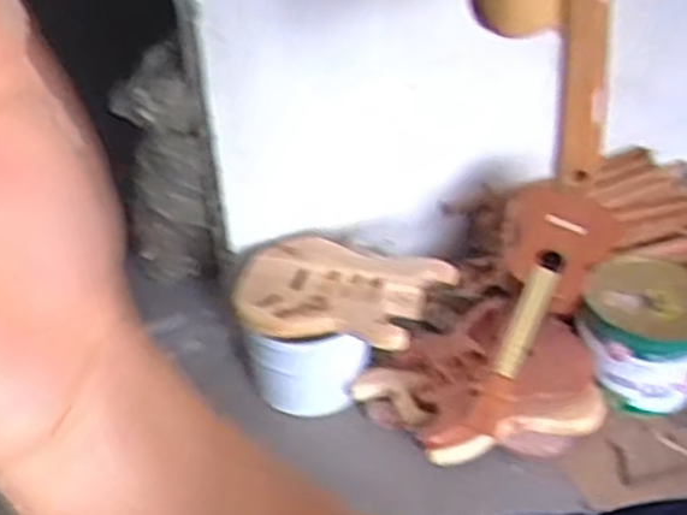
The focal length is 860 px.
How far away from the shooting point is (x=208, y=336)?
6.691ft

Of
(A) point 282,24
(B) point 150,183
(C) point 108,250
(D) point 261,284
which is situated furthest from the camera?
(B) point 150,183

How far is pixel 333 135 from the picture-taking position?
191.7cm

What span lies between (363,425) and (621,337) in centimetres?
54.2

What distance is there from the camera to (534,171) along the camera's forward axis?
213.2 centimetres

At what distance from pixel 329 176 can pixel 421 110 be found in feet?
0.859

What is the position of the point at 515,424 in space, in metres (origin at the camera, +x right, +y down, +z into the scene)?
(0.331, 0.321, 1.656)

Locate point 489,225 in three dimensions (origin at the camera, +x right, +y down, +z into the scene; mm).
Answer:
(335, -73, 1976)

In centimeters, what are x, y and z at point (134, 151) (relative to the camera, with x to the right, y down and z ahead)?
(-49.6, -25.3, 203.2)

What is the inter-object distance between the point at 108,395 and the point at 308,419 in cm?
166.3

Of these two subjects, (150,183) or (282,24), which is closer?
(282,24)

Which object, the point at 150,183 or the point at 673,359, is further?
the point at 150,183

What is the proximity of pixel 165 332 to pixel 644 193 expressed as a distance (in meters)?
1.164

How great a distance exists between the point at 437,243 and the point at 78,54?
0.893 meters

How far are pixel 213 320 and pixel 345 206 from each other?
429mm

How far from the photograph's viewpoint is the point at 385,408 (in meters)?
1.771

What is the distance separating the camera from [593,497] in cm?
164.1

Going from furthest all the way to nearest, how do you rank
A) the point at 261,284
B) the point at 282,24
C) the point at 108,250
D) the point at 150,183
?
the point at 150,183 → the point at 261,284 → the point at 282,24 → the point at 108,250

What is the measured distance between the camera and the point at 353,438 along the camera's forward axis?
175.9 cm

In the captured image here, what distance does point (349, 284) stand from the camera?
5.843 ft

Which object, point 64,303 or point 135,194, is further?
point 135,194

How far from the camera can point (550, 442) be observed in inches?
65.59

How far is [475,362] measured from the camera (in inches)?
68.69
